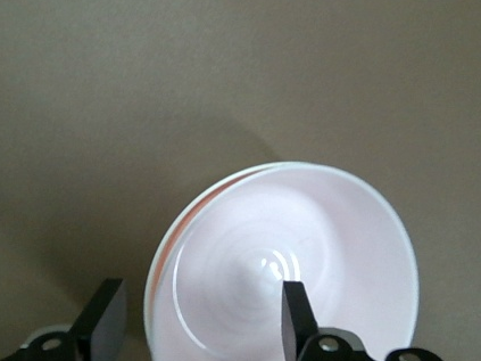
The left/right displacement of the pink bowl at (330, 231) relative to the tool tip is 58 mm to the right.
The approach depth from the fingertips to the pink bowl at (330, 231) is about 48 mm.
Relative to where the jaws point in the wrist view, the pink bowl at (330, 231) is 12 mm up.
